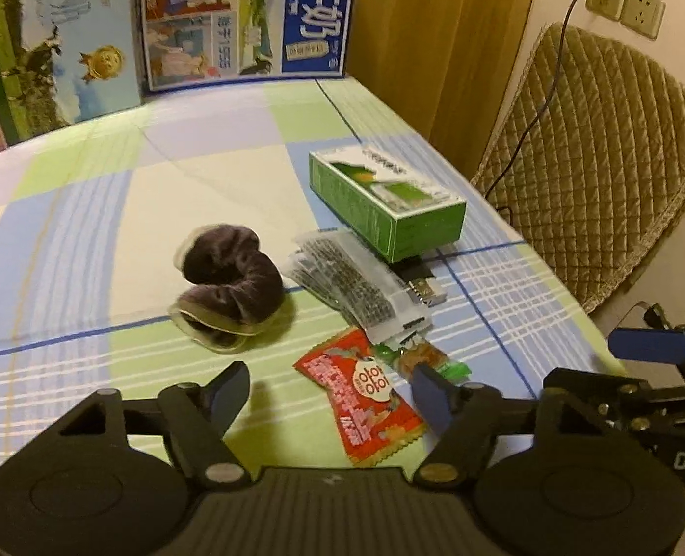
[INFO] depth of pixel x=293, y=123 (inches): 14.4
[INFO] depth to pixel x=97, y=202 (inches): 9.9
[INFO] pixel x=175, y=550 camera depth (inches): 1.5
